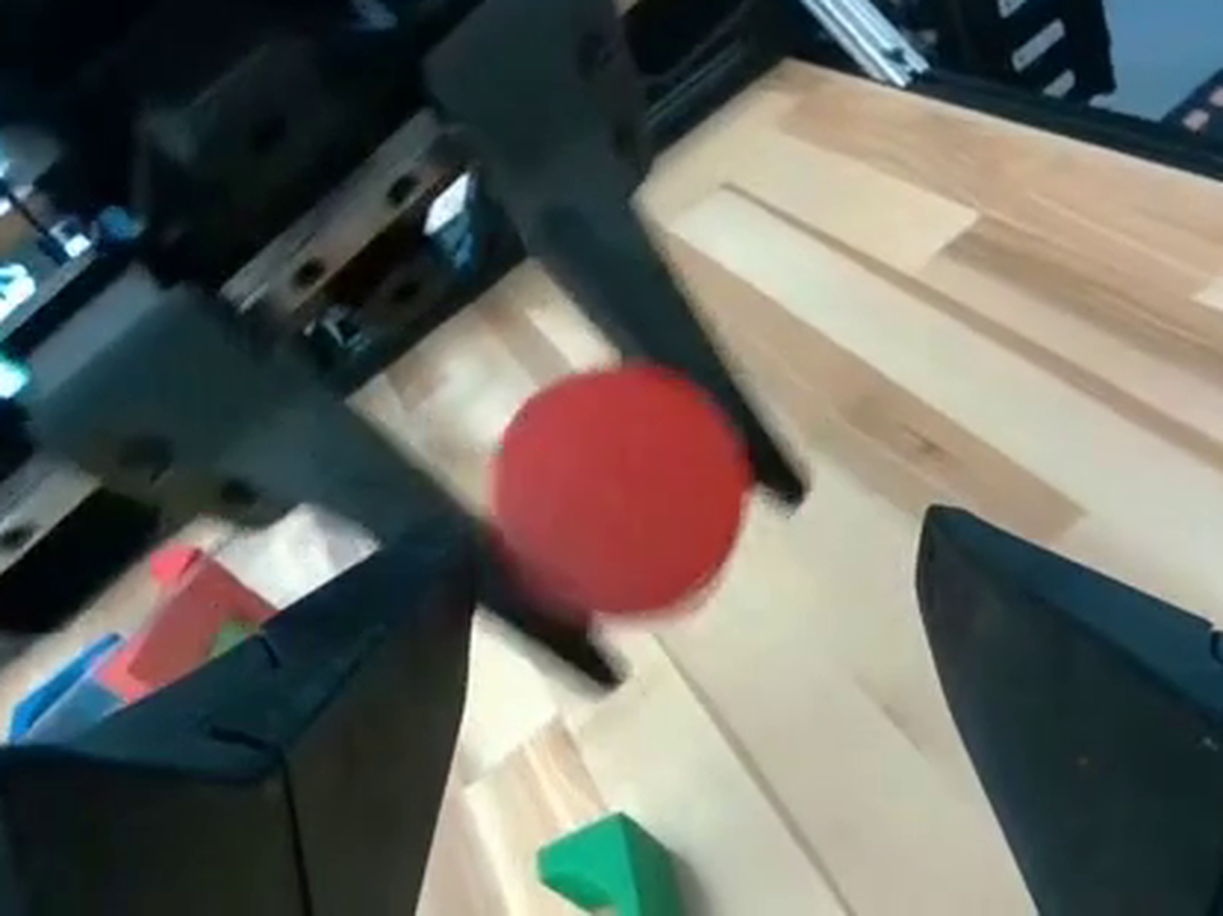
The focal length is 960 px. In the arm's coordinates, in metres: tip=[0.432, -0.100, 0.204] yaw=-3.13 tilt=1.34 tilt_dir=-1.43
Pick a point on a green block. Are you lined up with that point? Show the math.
Green block: at (608, 870)
Where the gripper would land if lowered straight down: (695, 562)
Gap right in the picture ~ -0.100 m
Gap up in the picture ~ 0.061 m (measured parallel to the ground, though from here the point appears below the landing spot)
Picture right, in the arm's axes = (cos(yaw), sin(yaw)) = (cos(-3.13), sin(-3.13)) = (-1.000, -0.012)
Picture up, in the arm's axes = (-sin(yaw), cos(yaw)) = (0.012, -1.000)
Move = gap right * picture right + gap up * picture up = -0.100 * (-1.000, -0.012) + 0.061 * (0.012, -1.000) = (0.101, -0.060) m
New position = tip + move = (0.432, -0.100) + (0.101, -0.060) = (0.533, -0.160) m
Distance to move = sqrt(0.101**2 + (-0.060)**2) = 0.117 m
Lined up (within 0.02 m)? 0.117 >= 0.02, so no
